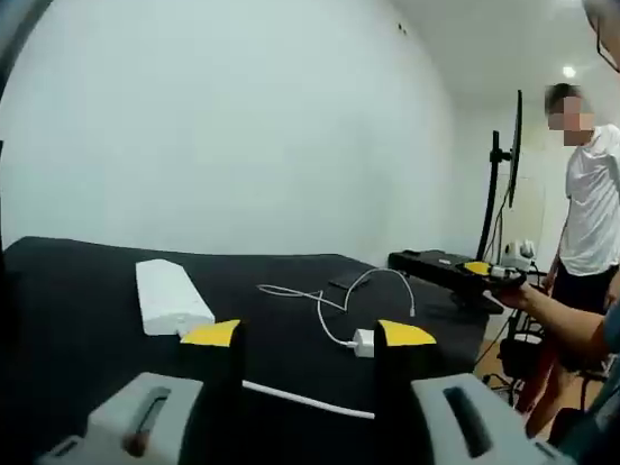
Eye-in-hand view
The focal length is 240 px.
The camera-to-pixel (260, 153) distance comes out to 717 mm.
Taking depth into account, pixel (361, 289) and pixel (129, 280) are 561 mm apart.
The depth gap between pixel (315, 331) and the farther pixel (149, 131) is 102 mm.
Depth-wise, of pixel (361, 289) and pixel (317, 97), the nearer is pixel (361, 289).
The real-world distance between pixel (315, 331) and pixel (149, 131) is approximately 604 mm.
